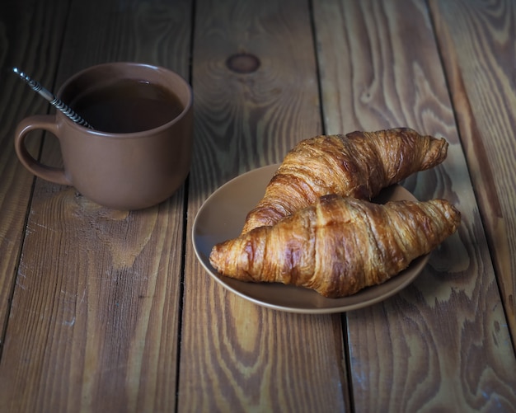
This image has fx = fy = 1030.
[request] Set the gripper width for the brown ceramic mug seen at <120, 143>: how wide is it?
[reply] The brown ceramic mug seen at <120, 143>: about 11.7 centimetres.
[request] Give the true size of the rim of mug seen at <127, 134> along its longest axis.
[reply] I make the rim of mug seen at <127, 134> about 8.6 centimetres.
[request] Can you estimate how far the metal spoon seen at <53, 99> is from the rim of mug seen at <127, 134>?
[reply] Best guess: 5.1 centimetres.
